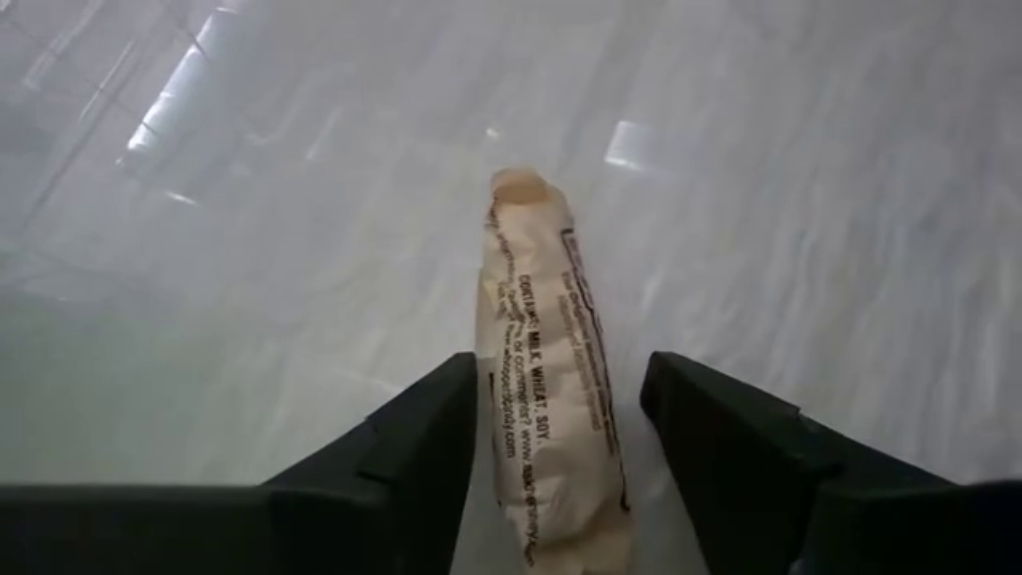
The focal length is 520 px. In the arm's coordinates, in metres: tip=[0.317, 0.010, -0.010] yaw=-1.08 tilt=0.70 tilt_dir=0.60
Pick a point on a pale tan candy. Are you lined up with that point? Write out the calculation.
Pale tan candy: at (551, 417)
Going straight down, the gripper lands at: (562, 383)
Gap right in the image: about -0.002 m
Gap up in the image: about -0.010 m
Image right, in the arm's axes = (cos(yaw), sin(yaw)) = (cos(-1.08), sin(-1.08)) = (0.471, -0.882)
Image up, in the arm's axes = (-sin(yaw), cos(yaw)) = (0.882, 0.471)
Move = gap right * image right + gap up * image up = -0.002 * (0.471, -0.882) + (-0.010) * (0.882, 0.471) = (-0.010, -0.003) m
Goal = tip + move = (0.317, 0.010) + (-0.010, -0.003) = (0.307, 0.007) m
Length of the move = sqrt((-0.010)^2 + (-0.003)^2) = 0.010 m
Lined up (within 0.02 m)? 0.010 < 0.02, so yes
